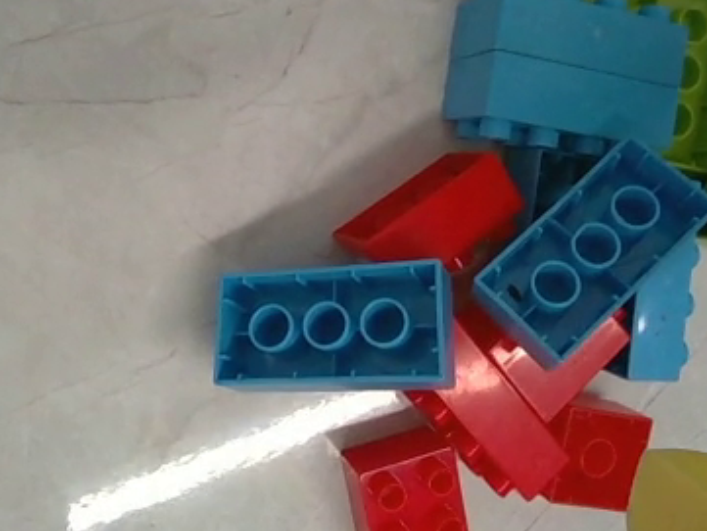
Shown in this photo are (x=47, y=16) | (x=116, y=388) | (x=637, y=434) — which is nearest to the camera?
(x=47, y=16)

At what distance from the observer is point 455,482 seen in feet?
0.794

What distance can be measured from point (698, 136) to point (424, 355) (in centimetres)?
14.0

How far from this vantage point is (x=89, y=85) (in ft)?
0.705

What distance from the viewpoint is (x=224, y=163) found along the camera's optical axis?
0.755 ft

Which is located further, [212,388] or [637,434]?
[637,434]

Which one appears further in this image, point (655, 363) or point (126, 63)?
point (655, 363)

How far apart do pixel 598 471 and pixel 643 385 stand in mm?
45

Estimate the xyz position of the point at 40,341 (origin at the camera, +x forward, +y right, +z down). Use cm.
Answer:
(22.1, -9.2, 2.2)

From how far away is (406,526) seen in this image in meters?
0.243

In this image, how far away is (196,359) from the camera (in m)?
0.236

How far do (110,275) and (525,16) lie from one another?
0.143 metres

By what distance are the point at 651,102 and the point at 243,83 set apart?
12.3 cm

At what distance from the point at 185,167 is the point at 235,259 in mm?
32

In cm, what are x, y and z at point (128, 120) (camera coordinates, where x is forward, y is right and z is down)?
(22.0, -6.6, -4.3)

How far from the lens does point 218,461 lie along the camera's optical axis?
242 millimetres

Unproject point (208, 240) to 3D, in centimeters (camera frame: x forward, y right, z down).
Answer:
(23.2, -4.4, -0.8)

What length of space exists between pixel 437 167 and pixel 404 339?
65mm

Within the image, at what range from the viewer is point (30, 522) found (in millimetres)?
227

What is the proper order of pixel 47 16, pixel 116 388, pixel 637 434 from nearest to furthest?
1. pixel 47 16
2. pixel 116 388
3. pixel 637 434

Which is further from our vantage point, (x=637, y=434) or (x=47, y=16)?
(x=637, y=434)

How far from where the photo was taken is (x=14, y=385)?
220 mm

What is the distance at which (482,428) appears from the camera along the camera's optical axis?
0.232 metres
